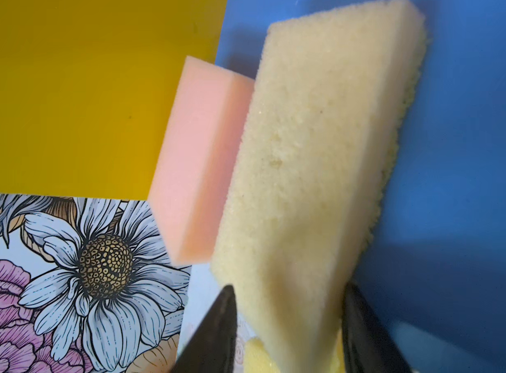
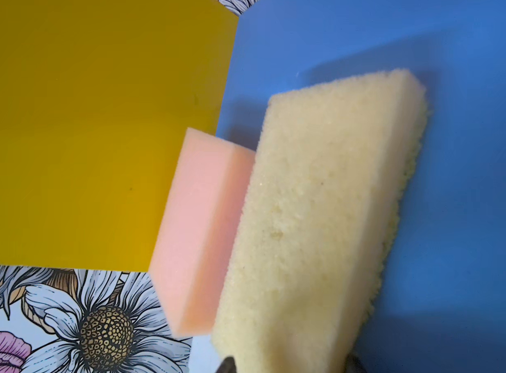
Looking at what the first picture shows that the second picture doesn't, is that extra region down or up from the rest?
down

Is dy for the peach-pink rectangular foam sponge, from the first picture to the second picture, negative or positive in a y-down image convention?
positive

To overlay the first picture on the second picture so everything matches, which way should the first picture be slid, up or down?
down

